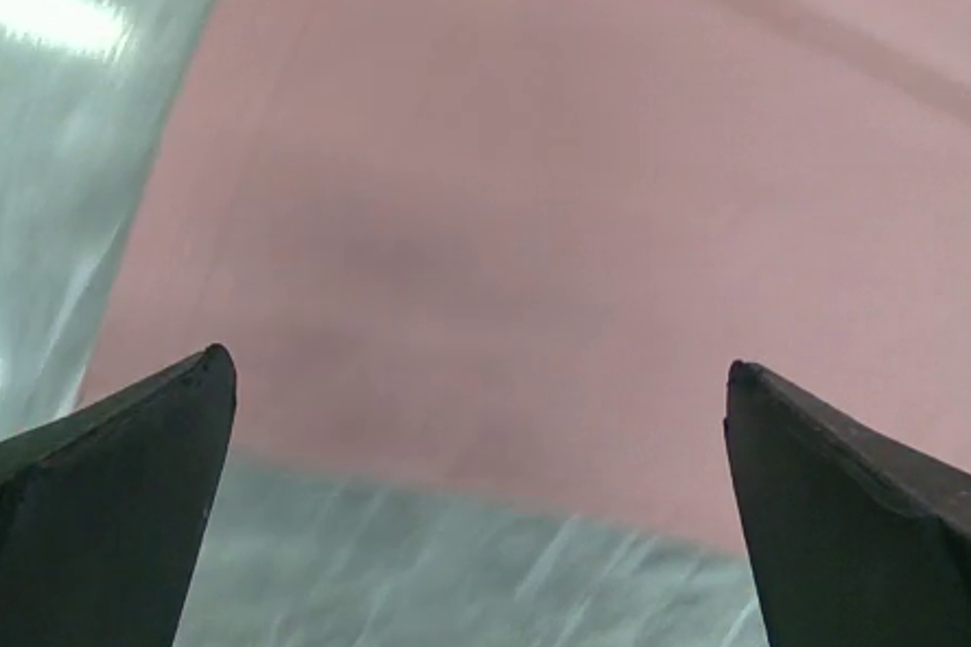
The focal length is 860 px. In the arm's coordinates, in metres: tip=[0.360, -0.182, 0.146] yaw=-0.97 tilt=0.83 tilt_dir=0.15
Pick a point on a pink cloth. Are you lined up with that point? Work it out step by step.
Pink cloth: pixel (628, 66)
Where the gripper would land, going straight down: (311, 269)
Offset right in the image ~ 0.113 m
Offset up in the image ~ 0.067 m
Image right, in the arm's axes = (cos(yaw), sin(yaw)) = (cos(-0.97), sin(-0.97)) = (0.565, -0.825)
Image up, in the arm's axes = (-sin(yaw), cos(yaw)) = (0.825, 0.565)
Move = offset right * image right + offset up * image up = 0.113 * (0.565, -0.825) + 0.067 * (0.825, 0.565) = (0.119, -0.055) m
Target = tip + move = (0.360, -0.182) + (0.119, -0.055) = (0.479, -0.237) m
Length of the move = sqrt(0.119**2 + (-0.055)**2) = 0.131 m
Lined up (within 0.02 m)? 0.131 >= 0.02, so no
